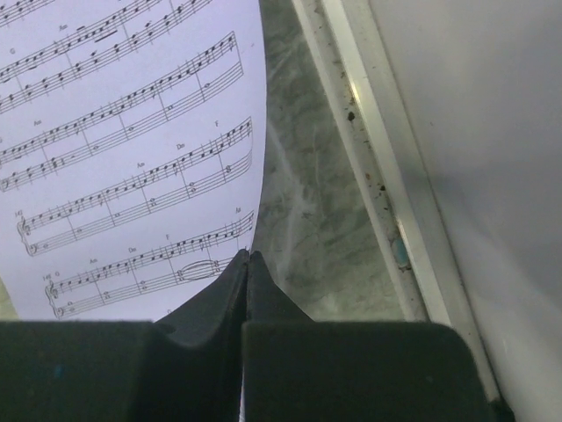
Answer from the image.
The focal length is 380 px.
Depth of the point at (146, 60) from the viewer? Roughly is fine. 20 centimetres
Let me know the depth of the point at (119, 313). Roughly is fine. 22 centimetres
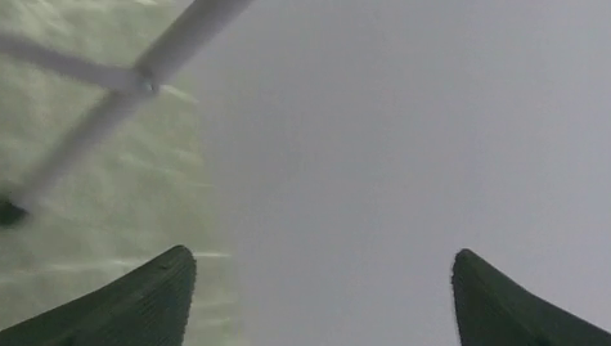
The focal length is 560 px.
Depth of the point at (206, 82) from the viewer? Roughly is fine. 53 centimetres
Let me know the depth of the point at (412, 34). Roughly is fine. 48 centimetres
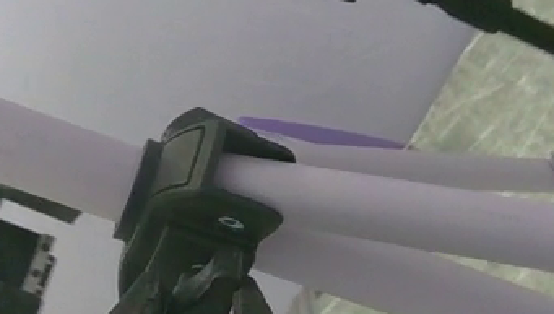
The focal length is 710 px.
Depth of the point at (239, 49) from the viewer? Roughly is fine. 76 centimetres
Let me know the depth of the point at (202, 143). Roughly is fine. 15 centimetres
